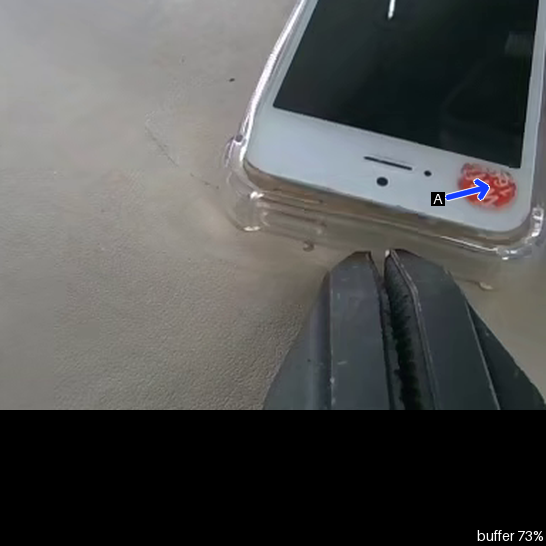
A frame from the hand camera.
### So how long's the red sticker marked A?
0.011 metres.

